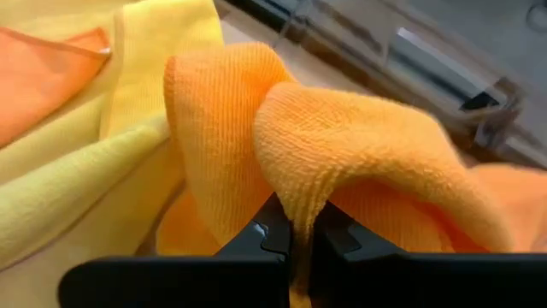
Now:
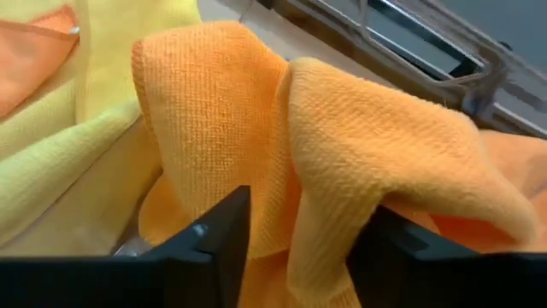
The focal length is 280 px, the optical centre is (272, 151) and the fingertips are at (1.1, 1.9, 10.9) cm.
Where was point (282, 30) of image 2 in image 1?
[308, 64]
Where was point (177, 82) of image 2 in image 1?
[206, 96]
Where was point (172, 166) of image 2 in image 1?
[196, 179]
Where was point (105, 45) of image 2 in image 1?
[135, 64]
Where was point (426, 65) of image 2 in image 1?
[441, 99]
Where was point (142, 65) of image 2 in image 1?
[173, 78]
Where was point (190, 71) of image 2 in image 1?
[218, 86]
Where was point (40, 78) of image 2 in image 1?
[68, 94]
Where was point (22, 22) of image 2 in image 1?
[57, 41]
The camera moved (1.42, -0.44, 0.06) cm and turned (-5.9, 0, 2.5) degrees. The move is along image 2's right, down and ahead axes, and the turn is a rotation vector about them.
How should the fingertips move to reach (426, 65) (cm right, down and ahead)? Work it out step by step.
Same point in image 1: (441, 99)
Lens distortion: small
With the camera's turn undone = (441, 99) rotated by (5.9, 0, -2.5) degrees = (442, 61)
Shift in x = 442 - 426 = 16 px
Pixels from centre = 442 - 272 = 170 px
Depth = (focal length × move right - pixels from centre × move ahead) / shift = (280 × 1.42 - 170 × 0.06) / 16 = (397.6 - 10.2) / 16 = 387.4 / 16 = 24.2 cm
Right of the camera ≈ 13.6 cm
Down from the camera ≈ -7.6 cm
From the fingertips = (right, down, depth) - fingertips = (13.6, -7.6, 24.2) - (1.1, 1.9, 10.9) = (12.5, -9.5, 13.3) cm
Between the fingers? no
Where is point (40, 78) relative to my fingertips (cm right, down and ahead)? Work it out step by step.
Same point in image 1: (68, 94)
Lens distortion: small
With the camera's turn undone = (68, 94) rotated by (5.9, 0, -2.5) degrees = (60, 73)
Shift in x = 60 - 40 = 20 px
Pixels from centre = 60 - 272 = -212 px
Depth = (focal length × move right - pixels from centre × move ahead) / shift = (280 × 1.42 - (-212) × 0.06) / 20 = (397.6 - (-12.72)) / 20 = 410.32 / 20 = 20.5 cm
Right of the camera ≈ -17.2 cm
Down from the camera ≈ -5.5 cm
From the fingertips = (right, down, depth) - fingertips = (-17.2, -5.5, 20.5) - (1.1, 1.9, 10.9) = (-18.3, -7.4, 9.6) cm
Between the fingers? no
